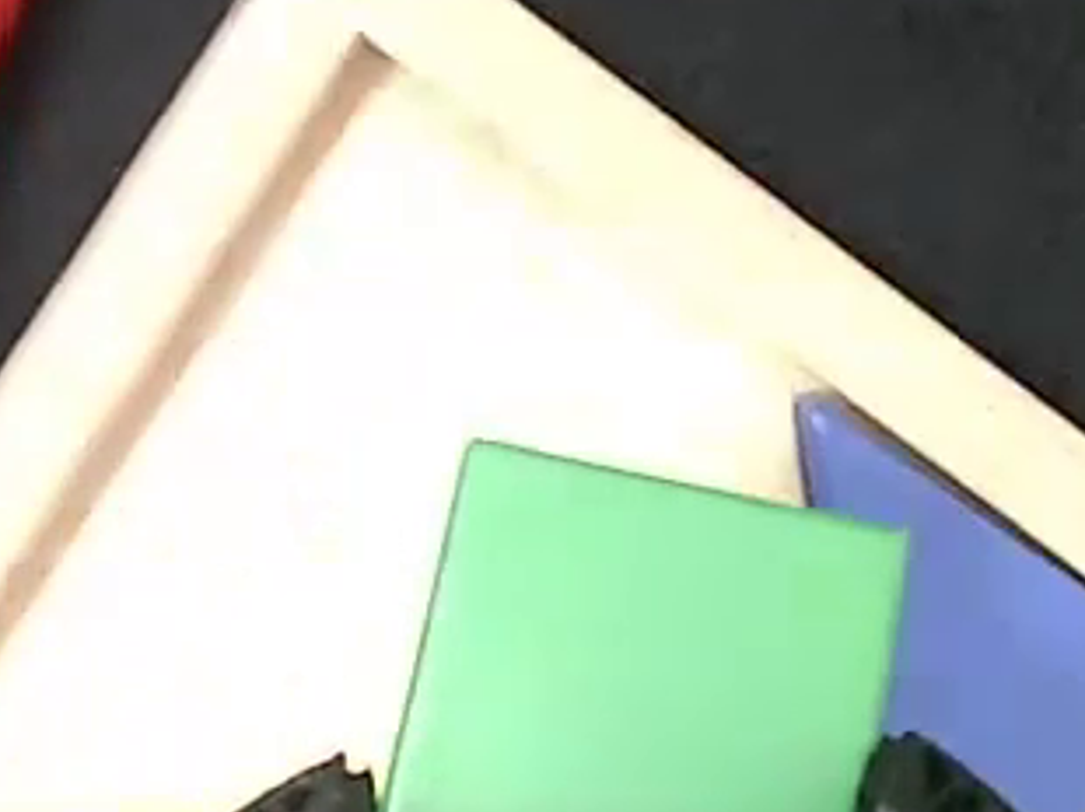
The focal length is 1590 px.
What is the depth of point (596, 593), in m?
0.136
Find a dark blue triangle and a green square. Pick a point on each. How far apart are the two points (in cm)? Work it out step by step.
Dark blue triangle: at (1037, 680), depth ≈ 16.0 cm
Green square: at (656, 656), depth ≈ 13.5 cm
Gap across the image ≈ 4.0 cm
Depth gap = 16.0 - 13.5 = 2.5 cm
Total distance = sqrt(gap across the image^2 + depth gap^2) = sqrt(4.0^2 + 2.5^2) = 4.7 cm
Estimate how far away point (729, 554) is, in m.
0.137
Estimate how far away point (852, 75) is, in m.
0.154
